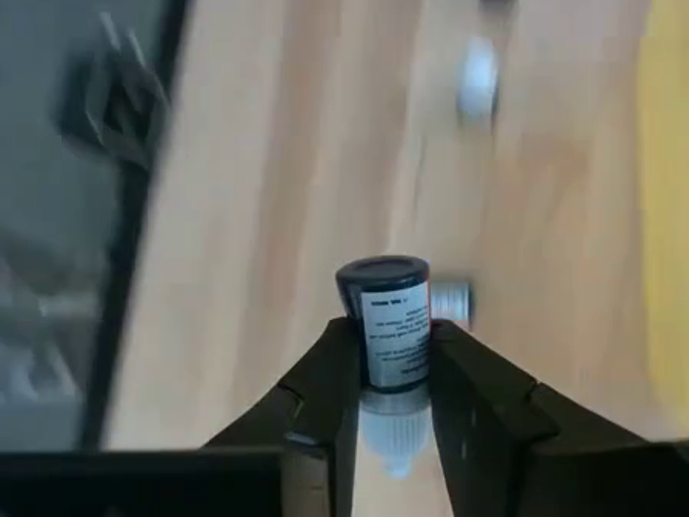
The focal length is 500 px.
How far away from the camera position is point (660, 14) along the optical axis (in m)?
0.23

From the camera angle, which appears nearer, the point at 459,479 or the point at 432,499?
the point at 459,479

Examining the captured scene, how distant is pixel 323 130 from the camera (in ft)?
0.88

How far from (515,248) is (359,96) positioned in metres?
0.11

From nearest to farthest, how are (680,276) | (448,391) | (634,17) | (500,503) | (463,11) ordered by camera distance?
(500,503) < (448,391) < (680,276) < (634,17) < (463,11)

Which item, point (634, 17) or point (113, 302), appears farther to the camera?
point (113, 302)

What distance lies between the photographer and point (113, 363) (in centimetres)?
28.3

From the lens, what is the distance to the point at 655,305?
212mm

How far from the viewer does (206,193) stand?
28.2 cm

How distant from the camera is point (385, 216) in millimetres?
252

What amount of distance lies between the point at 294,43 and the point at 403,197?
4.38 inches

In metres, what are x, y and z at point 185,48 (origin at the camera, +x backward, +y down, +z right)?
(-0.301, -0.126, -0.095)

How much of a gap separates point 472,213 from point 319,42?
0.13 meters

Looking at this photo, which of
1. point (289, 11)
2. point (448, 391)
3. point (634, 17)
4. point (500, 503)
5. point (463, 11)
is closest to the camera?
point (500, 503)

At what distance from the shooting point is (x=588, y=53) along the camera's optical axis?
23.6 centimetres

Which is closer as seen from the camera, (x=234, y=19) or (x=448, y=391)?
(x=448, y=391)

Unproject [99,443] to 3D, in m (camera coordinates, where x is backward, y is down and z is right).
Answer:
(-0.278, 0.103, -0.136)

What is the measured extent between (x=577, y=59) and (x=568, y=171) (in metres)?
0.06

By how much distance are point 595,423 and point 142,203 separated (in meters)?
0.28

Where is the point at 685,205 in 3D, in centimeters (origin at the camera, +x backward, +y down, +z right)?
(-21.4, -2.3, 14.9)

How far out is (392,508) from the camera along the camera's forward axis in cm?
23.0

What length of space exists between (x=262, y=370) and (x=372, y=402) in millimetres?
170

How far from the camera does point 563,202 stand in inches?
9.01
